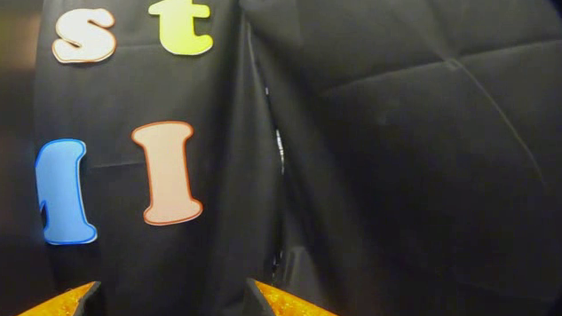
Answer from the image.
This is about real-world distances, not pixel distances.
[INFO] the point at x=78, y=95–the point at x=284, y=106 distance: 54.8 centimetres.
[INFO] the point at x=184, y=265 camera range: 71.3 centimetres.
[INFO] closer to viewer the point at x=377, y=304 vs the point at x=284, y=106: The point at x=377, y=304.
[INFO] lens-to-point at x=344, y=163 distance: 60.9 centimetres.
[INFO] farther target (the point at x=137, y=281, the point at x=385, y=164): The point at x=137, y=281.
[INFO] measured depth of the point at x=78, y=95: 57.9 centimetres.
